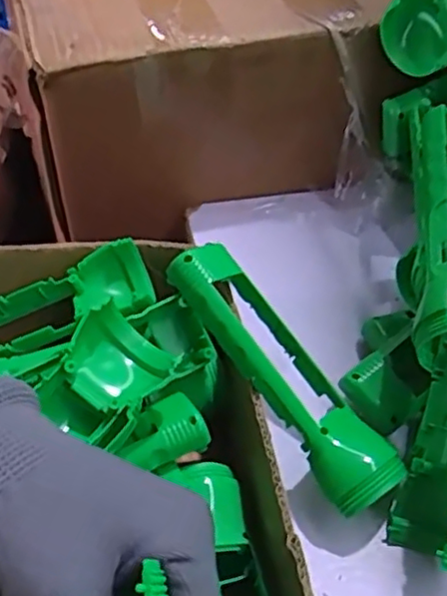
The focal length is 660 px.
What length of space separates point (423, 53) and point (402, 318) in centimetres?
19.2

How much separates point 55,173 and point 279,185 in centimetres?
17.0

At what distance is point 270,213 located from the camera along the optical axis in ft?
1.692

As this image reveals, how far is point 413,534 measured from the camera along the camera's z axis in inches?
12.77

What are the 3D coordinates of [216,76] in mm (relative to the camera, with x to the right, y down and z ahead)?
(-6, -145, 464)

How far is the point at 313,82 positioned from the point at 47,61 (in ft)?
0.579

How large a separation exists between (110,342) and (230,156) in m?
0.226

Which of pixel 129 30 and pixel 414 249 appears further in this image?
pixel 129 30

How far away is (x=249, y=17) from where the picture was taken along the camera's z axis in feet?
1.556

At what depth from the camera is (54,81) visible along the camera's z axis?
0.427 metres

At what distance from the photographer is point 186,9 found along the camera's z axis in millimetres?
493

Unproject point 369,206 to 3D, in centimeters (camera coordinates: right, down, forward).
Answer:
(10.7, -6.5, 50.2)

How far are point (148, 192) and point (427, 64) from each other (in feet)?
0.726

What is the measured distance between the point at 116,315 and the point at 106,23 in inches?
8.70

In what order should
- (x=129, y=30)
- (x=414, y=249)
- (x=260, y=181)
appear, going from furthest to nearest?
(x=260, y=181) > (x=129, y=30) > (x=414, y=249)

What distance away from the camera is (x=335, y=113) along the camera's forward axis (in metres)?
0.488

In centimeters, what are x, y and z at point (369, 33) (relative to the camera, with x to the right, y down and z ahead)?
(9.6, -17.2, 46.6)

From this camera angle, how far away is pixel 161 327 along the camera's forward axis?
1.241 feet

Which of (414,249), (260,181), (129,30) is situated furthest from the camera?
(260,181)

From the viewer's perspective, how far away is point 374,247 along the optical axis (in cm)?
48.4

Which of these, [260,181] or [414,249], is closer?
[414,249]

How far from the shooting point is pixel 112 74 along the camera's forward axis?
1.419 feet
